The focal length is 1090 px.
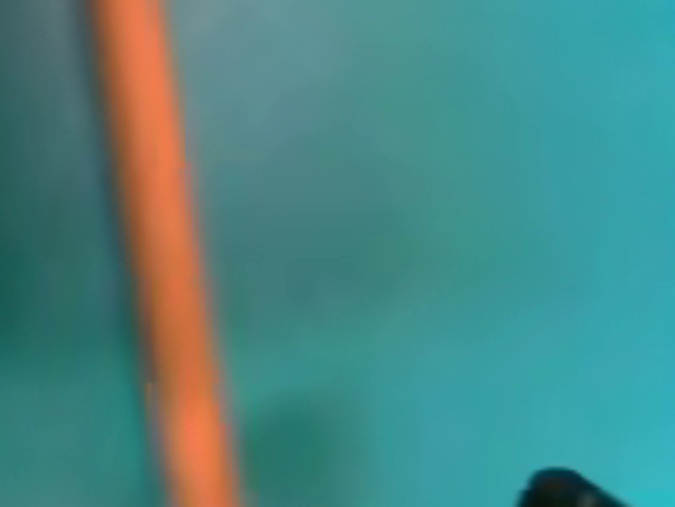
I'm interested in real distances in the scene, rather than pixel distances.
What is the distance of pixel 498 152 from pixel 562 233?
1.3 centimetres

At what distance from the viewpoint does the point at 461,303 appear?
0.131 metres

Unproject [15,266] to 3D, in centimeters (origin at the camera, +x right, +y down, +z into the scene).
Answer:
(-3.4, 0.2, 11.2)

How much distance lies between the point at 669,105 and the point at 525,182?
2.1cm

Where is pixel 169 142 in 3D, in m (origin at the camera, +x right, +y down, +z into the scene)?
(-0.018, -0.012, 0.115)

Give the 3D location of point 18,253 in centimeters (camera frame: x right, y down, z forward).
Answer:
(-3.3, 0.0, 11.1)

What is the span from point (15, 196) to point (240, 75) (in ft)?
0.090

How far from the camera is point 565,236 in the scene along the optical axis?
0.135m

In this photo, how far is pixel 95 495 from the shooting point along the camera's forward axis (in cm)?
11.9

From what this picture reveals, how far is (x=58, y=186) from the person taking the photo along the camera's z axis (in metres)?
0.112

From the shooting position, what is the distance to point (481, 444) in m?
0.135

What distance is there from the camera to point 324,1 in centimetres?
11.9

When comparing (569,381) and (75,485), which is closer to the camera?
(75,485)

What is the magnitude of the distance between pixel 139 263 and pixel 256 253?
0.043ft

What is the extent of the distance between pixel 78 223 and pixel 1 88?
0.016m

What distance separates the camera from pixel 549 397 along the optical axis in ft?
0.450

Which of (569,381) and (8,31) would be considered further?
(569,381)

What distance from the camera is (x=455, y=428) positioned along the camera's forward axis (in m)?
0.133

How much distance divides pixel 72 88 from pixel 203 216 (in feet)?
0.065

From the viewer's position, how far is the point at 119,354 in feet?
0.384
